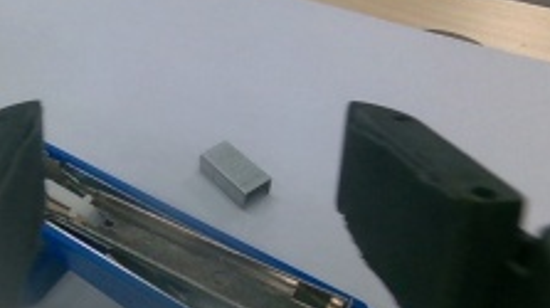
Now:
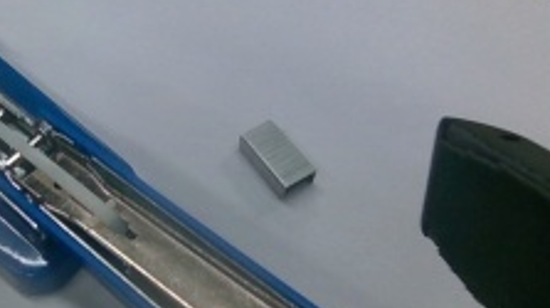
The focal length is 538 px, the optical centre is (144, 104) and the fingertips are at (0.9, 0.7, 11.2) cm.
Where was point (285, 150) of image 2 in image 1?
[241, 164]
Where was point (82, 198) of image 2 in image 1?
[61, 198]
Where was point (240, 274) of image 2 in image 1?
[214, 242]
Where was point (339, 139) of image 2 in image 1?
[288, 155]
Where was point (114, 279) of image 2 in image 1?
[99, 262]
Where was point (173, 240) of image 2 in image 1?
[149, 223]
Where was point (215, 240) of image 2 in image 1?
[189, 220]
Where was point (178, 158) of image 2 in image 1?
[144, 182]
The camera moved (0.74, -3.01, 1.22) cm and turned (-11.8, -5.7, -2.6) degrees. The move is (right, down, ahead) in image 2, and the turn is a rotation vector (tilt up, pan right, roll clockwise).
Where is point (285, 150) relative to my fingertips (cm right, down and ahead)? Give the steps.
Match in image 1: (241, 164)
Lens distortion: small
Corrected for the turn = (241, 164) rotated by (11.8, 5.7, 2.6) degrees = (297, 59)
Parallax in y = 59 - 150 = -91 px
Pixels from centre = 59 - 104 = -45 px
Depth = (focal length * move down - pixels from centre * move ahead) / parallax = (538 * (-3.01) - (-45) * 1.22) / (-91) = (-1619.38 - (-54.9)) / (-91) = -1564.48 / (-91) = 17.2 cm
Right of the camera = (x - centre x) * depth / focal length = (285 - 144) * 17.2 / 538 = 4.5 cm
Down from the camera = (y - centre y) * depth / focal length = (150 - 104) * 17.2 / 538 = 1.5 cm
Offset = (right, down, depth) - fingertips = (4.5, 1.5, 17.2) - (0.9, 0.7, 11.2) = (3.6, 0.8, 6.0) cm
Between the fingers? no
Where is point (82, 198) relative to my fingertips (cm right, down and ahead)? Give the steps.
Match in image 1: (61, 198)
Lens distortion: small
Corrected for the turn = (61, 198) rotated by (11.8, 5.7, 2.6) degrees = (114, 83)
Parallax in y = 83 - 198 = -115 px
Pixels from centre = 83 - 104 = -21 px
Depth = (focal length * move down - pixels from centre * move ahead) / parallax = (538 * (-3.01) - (-21) * 1.22) / (-115) = (-1619.38 - (-25.62)) / (-115) = -1593.76 / (-115) = 13.9 cm
Right of the camera = (x - centre x) * depth / focal length = (82 - 144) * 13.9 / 538 = -1.6 cm
Down from the camera = (y - centre y) * depth / focal length = (198 - 104) * 13.9 / 538 = 2.4 cm
Offset = (right, down, depth) - fingertips = (-1.6, 2.4, 13.9) - (0.9, 0.7, 11.2) = (-2.5, 1.7, 2.7) cm
Between the fingers? no
